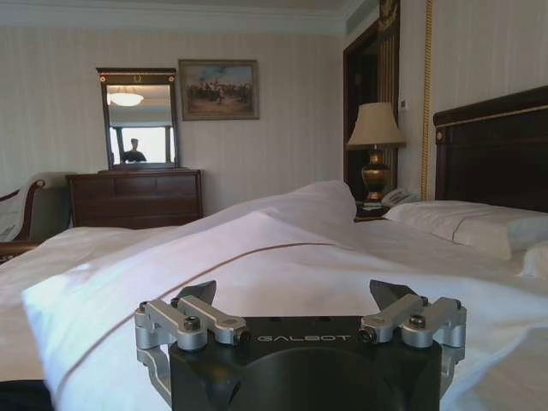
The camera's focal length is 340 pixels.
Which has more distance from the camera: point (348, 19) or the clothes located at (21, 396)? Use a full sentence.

Of the pair the clothes located at (21, 396) and point (348, 19), the one farther out is point (348, 19).

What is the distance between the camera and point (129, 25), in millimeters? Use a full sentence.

Point (129, 25) appears at a camera distance of 3262 millimeters.

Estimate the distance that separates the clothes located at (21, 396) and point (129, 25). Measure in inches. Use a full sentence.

The real-world distance between the clothes located at (21, 396) and point (129, 25) is approximately 145.0 inches.

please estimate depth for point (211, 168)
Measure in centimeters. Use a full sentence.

The range from the camera to point (211, 168) is 358.1 centimeters.

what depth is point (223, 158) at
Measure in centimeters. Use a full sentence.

The estimated depth of point (223, 158) from the camera is 358.7 centimeters.

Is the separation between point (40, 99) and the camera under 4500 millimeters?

yep

